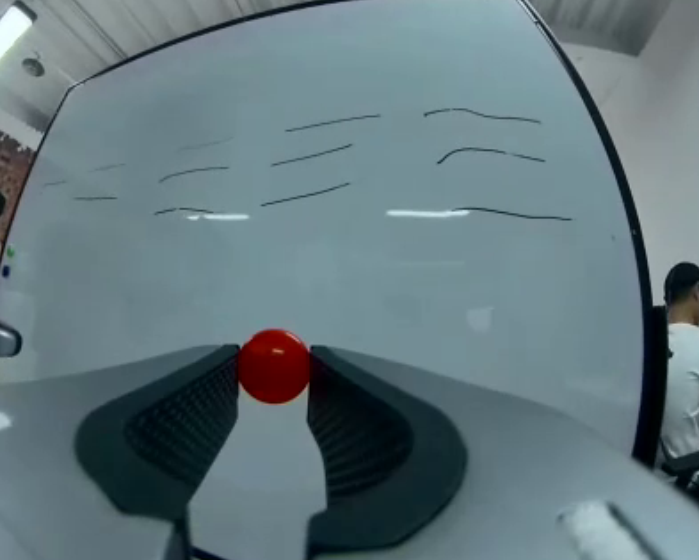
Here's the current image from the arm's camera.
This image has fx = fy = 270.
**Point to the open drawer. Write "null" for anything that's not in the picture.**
null

**At which pixel can you see the board, and how far away, in cm? Write "null" for anything that's not in the picture.**
<413, 244>, 27.4 cm

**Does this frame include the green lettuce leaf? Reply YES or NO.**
NO

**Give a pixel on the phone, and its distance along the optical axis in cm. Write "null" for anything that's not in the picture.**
null

**camera to the small red ball magnet distance pls
Tell me briefly. Write "null" for anything that's not in the picture.**
Close to 10.7 cm.

